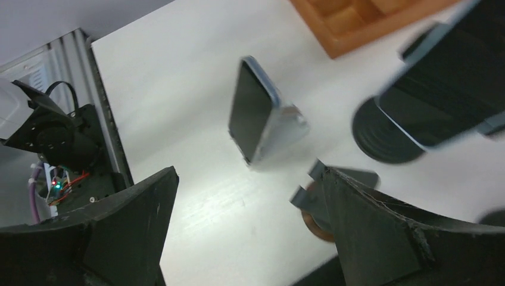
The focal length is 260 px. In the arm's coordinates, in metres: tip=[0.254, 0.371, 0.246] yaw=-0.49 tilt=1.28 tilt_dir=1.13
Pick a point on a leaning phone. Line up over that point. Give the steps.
Leaning phone: pixel (252, 113)
Spot straight below the gripper: (273, 217)
Offset right in the image ≈ -0.014 m
Offset up in the image ≈ 0.107 m
Image right, in the arm's axes = (cos(yaw), sin(yaw)) = (cos(-0.49), sin(-0.49)) = (0.882, -0.471)
Image up, in the arm's axes = (-sin(yaw), cos(yaw)) = (0.471, 0.882)
Move = offset right × image right + offset up × image up = -0.014 × (0.882, -0.471) + 0.107 × (0.471, 0.882) = (0.038, 0.101) m
New position = tip + move = (0.254, 0.371) + (0.038, 0.101) = (0.292, 0.472) m
Length of the move = √(0.038² + 0.101²) = 0.108 m
Lined up before the move (within 0.02 m)? 0.108 ≥ 0.02, so no
